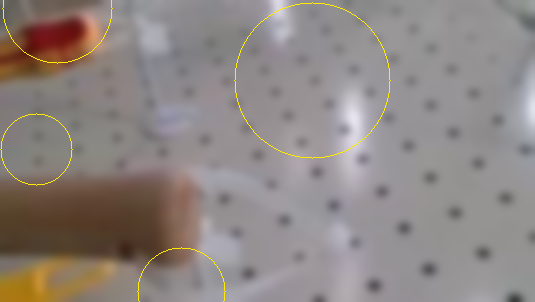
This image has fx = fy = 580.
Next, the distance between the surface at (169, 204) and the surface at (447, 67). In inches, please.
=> Around 13.8 in.
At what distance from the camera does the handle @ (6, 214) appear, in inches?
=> Approximately 4.1 in.
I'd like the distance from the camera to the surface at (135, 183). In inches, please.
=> Depth: 4.0 in.
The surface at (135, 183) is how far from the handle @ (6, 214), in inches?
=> roughly 1.0 in
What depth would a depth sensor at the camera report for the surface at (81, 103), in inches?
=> Approximately 17.3 in.
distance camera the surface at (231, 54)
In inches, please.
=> The camera is 18.1 in from the surface at (231, 54).
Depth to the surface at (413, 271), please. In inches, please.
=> I'd estimate 11.6 in.
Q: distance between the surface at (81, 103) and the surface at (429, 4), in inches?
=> Just about 11.1 in.
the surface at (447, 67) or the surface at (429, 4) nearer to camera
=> Pretty sure it's the surface at (447, 67).
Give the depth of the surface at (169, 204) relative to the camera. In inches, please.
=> Roughly 3.9 in.
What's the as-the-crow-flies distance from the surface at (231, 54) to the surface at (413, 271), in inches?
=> I get 9.3 in.
